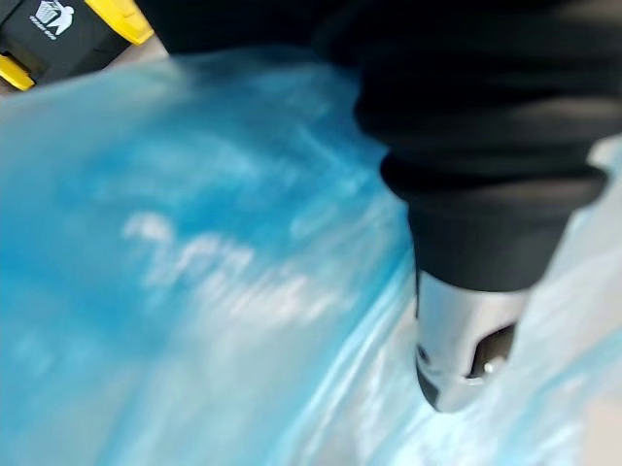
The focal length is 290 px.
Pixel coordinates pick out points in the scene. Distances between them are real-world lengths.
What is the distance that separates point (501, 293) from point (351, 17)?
3.47 inches

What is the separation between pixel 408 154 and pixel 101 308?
14.3cm

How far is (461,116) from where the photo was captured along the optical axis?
0.215 ft

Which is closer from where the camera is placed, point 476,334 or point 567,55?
point 567,55

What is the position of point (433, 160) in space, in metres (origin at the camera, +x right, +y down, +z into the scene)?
(0.029, -0.021, 0.076)

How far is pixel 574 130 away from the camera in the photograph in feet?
0.202

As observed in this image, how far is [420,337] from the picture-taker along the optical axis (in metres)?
0.114

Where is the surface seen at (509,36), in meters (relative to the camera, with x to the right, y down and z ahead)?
(0.034, -0.037, 0.053)

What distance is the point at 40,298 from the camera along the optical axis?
0.123m

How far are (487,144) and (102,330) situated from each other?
160 millimetres

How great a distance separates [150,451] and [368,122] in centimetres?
15.5

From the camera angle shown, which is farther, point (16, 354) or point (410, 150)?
point (16, 354)

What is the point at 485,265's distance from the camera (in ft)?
0.288

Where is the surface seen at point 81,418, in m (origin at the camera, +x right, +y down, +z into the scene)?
(-0.095, 0.071, 0.116)

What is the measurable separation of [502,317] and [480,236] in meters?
0.034

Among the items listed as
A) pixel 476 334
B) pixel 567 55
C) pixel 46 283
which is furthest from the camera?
pixel 46 283

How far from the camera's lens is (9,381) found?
0.369 ft

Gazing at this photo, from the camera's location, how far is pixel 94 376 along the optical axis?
12.4cm

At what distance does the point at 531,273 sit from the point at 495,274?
0.037ft

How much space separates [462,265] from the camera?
9.1 centimetres

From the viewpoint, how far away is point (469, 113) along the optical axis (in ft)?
0.212

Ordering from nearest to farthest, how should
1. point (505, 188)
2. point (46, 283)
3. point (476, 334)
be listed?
point (505, 188), point (476, 334), point (46, 283)

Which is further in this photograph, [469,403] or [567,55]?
[469,403]
